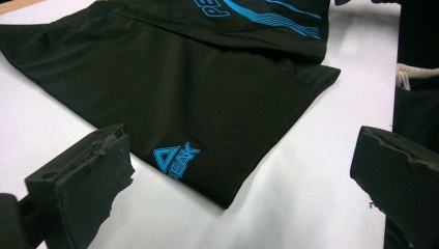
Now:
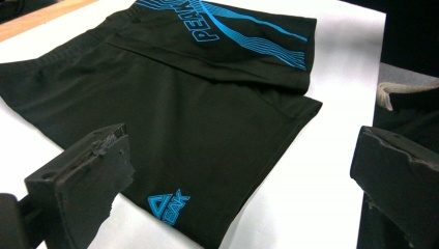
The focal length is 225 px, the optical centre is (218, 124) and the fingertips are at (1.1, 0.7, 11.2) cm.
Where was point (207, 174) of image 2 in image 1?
[218, 131]
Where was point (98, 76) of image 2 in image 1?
[105, 42]
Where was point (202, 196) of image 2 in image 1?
[212, 151]
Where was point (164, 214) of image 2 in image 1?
[170, 166]
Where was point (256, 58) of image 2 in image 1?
[268, 28]
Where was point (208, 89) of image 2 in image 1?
[219, 56]
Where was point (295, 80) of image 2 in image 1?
[311, 47]
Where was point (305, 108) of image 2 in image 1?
[322, 75]
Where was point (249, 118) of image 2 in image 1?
[261, 83]
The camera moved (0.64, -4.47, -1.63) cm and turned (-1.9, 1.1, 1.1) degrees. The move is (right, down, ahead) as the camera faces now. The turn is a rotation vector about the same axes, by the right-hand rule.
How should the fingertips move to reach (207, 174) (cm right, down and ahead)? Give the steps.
Same point in image 1: (218, 131)
Lens distortion: small
With the camera's turn undone = (218, 131) rotated by (1.9, -1.1, -1.1) degrees = (214, 124)
Parallax in y = 124 - 174 = -50 px
Pixels from centre = 124 - 124 = 0 px
Depth = (focal length · move down - pixels from centre · move ahead) / parallax = (225 · (-4.47) - 0 · (-1.63)) / (-50) = (-1005.75 - 0) / (-50) = -1005.75 / (-50) = 20.1 cm
Right of the camera = (x - centre x) · depth / focal length = (207 - 218) · 20.1 / 225 = -1.0 cm
Down from the camera = (y - centre y) · depth / focal length = (174 - 124) · 20.1 / 225 = 4.5 cm
From the fingertips = (right, down, depth) - fingertips = (-1.0, 4.5, 20.1) - (1.1, 0.7, 11.2) = (-2.1, 3.8, 8.9) cm
Would the fingertips close on that exact spot? no
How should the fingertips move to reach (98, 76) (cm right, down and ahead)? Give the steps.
Same point in image 1: (105, 42)
Lens distortion: small
With the camera's turn undone = (105, 42) rotated by (1.9, -1.1, -1.1) degrees = (96, 35)
Parallax in y = 35 - 76 = -41 px
Pixels from centre = 35 - 124 = -89 px
Depth = (focal length · move down - pixels from centre · move ahead) / parallax = (225 · (-4.47) - (-89) · (-1.63)) / (-41) = (-1005.75 - 145.07) / (-41) = -1150.82 / (-41) = 28.1 cm
Right of the camera = (x - centre x) · depth / focal length = (98 - 218) · 28.1 / 225 = -15.0 cm
Down from the camera = (y - centre y) · depth / focal length = (76 - 124) · 28.1 / 225 = -6.0 cm
From the fingertips = (right, down, depth) - fingertips = (-15.0, -6.0, 28.1) - (1.1, 0.7, 11.2) = (-16.1, -6.7, 16.9) cm
Would the fingertips close on that exact spot? no
